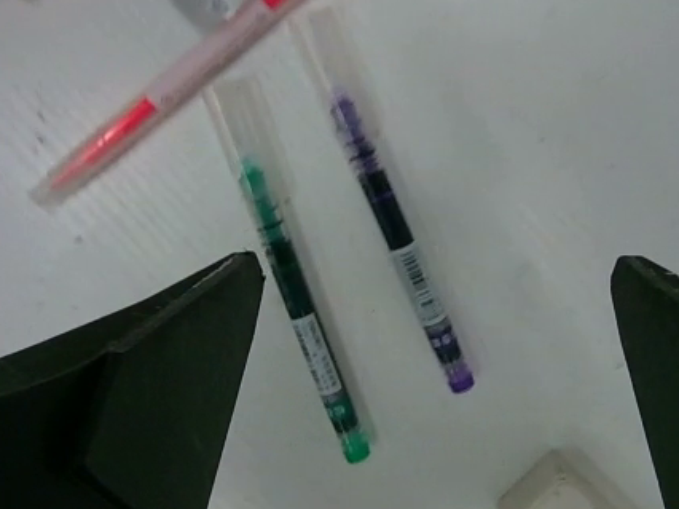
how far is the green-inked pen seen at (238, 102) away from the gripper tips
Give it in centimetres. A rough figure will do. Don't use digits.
Ten centimetres.
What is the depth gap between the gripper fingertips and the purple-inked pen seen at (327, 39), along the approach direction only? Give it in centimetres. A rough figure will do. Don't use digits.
Nine centimetres.
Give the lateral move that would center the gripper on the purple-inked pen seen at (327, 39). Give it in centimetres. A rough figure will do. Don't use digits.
Left four centimetres.
